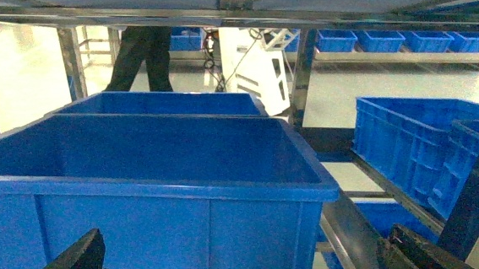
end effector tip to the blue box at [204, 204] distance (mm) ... 266
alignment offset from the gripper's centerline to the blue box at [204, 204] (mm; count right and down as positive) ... [-19, 160]
